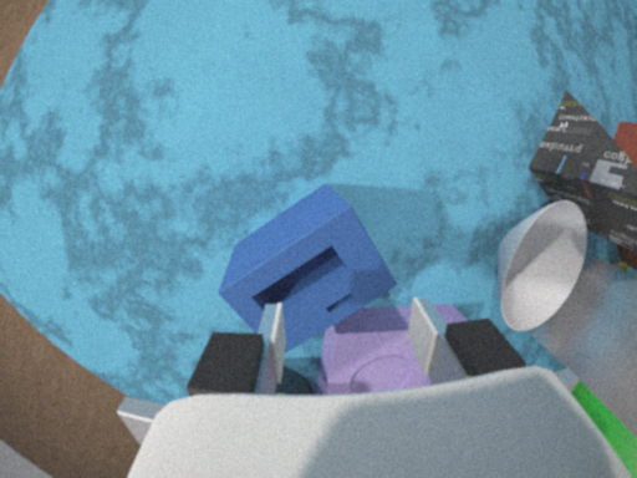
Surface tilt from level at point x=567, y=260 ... 55 degrees
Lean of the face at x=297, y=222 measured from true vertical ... 0 degrees
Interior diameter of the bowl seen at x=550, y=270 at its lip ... 11 cm
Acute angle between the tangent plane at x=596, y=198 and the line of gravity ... 0 degrees
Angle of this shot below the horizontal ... 69 degrees
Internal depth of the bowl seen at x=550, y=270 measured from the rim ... 4 cm
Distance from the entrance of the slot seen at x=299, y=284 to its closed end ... 2 cm
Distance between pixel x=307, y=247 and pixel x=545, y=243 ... 23 cm
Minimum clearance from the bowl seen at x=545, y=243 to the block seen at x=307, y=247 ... 9 cm
